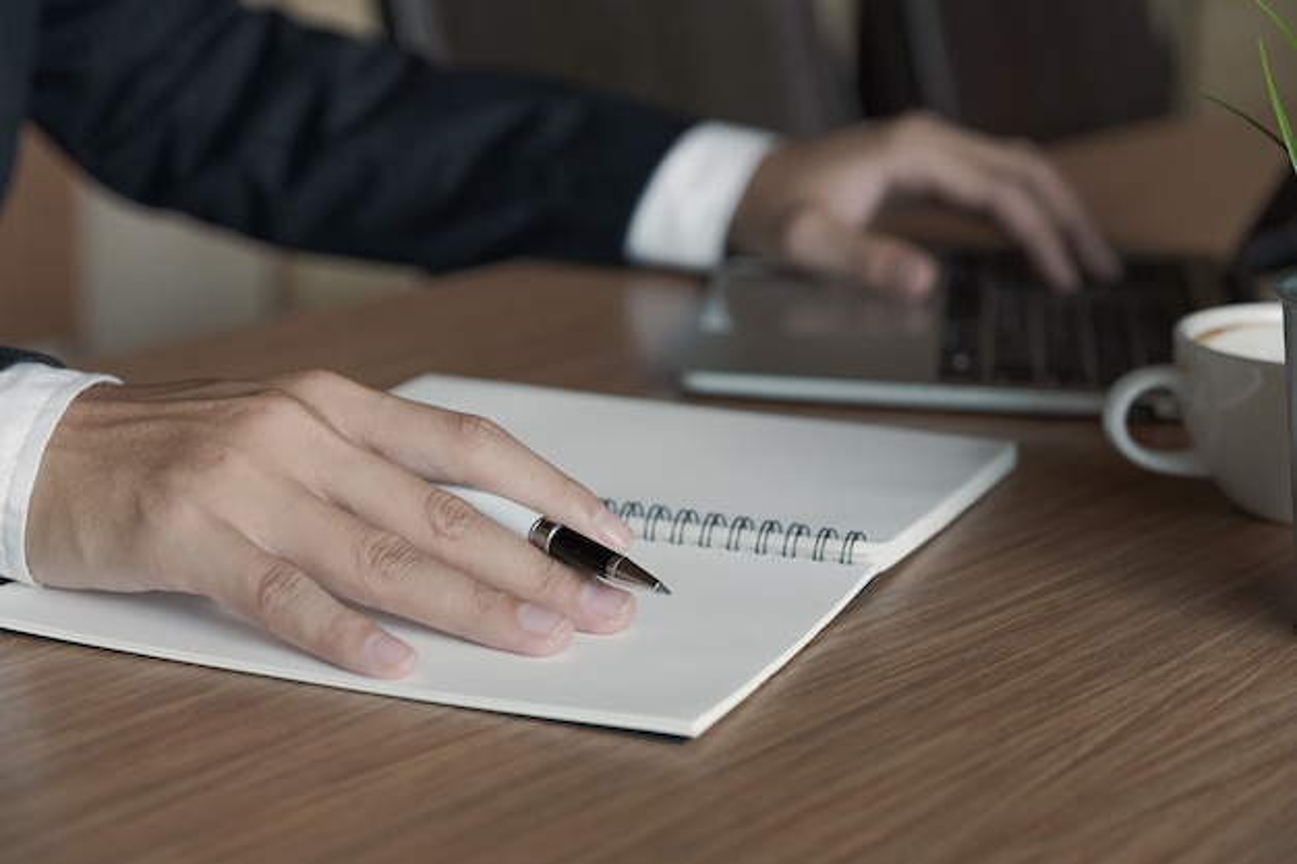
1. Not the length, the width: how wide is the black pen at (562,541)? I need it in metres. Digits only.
0.009
